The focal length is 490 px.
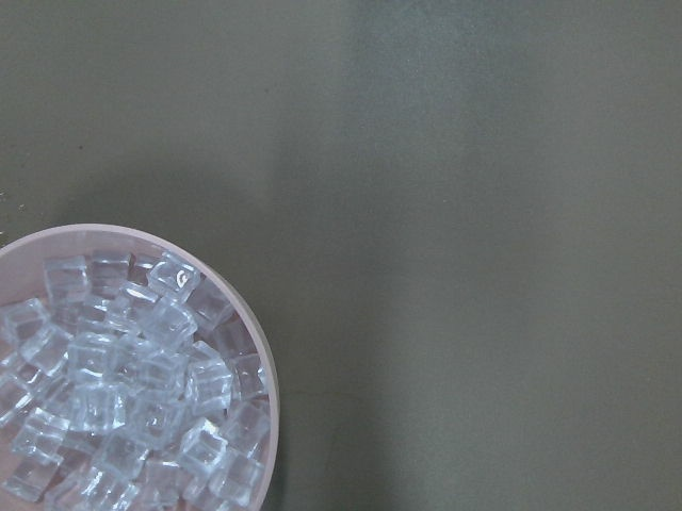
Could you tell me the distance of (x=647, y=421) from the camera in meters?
0.32

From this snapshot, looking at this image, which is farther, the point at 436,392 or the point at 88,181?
the point at 88,181

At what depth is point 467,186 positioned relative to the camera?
1.089 feet

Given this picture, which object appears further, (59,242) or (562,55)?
(562,55)

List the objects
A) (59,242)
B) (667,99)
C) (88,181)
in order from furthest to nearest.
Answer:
1. (88,181)
2. (667,99)
3. (59,242)

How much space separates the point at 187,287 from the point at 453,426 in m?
0.20

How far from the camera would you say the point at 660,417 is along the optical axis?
31.7cm

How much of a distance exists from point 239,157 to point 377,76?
0.366 ft

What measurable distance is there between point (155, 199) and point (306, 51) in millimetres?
150

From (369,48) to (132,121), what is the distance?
0.18 metres

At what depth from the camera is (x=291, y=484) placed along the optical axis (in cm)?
34.1

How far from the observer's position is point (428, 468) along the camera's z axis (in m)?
0.33

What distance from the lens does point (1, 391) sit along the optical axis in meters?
0.30

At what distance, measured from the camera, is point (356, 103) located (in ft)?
1.12

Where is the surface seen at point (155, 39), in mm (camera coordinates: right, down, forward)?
(-136, -155, 356)

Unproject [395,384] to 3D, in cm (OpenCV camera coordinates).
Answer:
(3.6, 8.9, 33.5)

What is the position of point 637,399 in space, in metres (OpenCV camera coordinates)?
(0.191, 0.095, 0.318)

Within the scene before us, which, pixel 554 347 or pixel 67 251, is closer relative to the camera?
pixel 67 251

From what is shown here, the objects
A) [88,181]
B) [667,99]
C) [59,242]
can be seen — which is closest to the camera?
[59,242]

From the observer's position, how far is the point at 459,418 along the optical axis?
330mm

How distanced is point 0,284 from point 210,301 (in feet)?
0.40

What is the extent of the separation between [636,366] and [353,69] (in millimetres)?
273

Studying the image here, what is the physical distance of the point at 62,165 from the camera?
0.36 meters
